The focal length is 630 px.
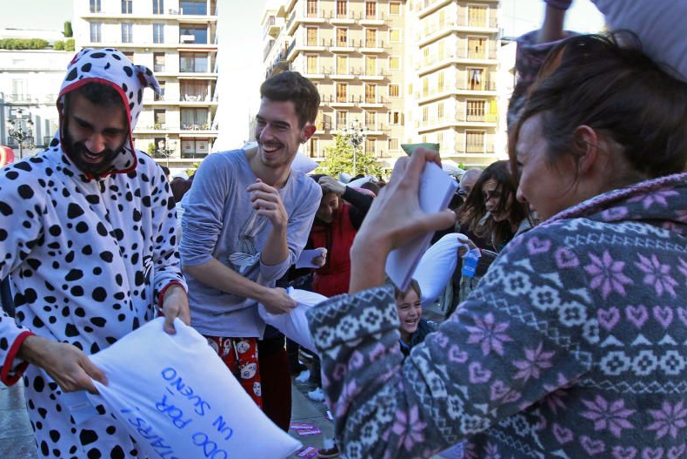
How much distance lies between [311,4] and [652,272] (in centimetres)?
6793

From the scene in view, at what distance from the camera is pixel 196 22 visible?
6615 cm

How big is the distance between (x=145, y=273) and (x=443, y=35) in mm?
61488

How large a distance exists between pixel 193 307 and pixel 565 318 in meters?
2.23

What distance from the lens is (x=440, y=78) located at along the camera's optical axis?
6062 cm

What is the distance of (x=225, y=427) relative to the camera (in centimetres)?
184

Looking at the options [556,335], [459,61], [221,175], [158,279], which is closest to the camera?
[556,335]

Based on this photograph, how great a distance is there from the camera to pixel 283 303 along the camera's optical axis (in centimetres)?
276

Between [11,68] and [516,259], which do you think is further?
[11,68]

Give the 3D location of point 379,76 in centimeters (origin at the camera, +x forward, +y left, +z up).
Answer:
(6418, -363, 1541)

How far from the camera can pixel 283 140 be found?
2.82m

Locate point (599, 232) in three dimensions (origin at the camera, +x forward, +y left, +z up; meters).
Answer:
(0.92, -0.37, -0.01)

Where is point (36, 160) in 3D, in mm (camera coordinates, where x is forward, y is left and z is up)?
(1940, 949, 212)

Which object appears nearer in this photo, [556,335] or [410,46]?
[556,335]

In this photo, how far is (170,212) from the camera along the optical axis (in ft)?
7.89

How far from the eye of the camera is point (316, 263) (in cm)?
410

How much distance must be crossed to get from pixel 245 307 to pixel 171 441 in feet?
3.69

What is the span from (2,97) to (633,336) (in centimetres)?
7786

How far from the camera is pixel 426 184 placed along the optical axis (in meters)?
1.04

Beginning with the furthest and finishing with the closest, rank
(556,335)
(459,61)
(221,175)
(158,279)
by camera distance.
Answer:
(459,61)
(221,175)
(158,279)
(556,335)

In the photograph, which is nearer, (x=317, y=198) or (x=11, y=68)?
(x=317, y=198)

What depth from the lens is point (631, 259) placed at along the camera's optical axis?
2.98 ft

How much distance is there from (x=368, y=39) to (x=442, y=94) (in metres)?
10.8
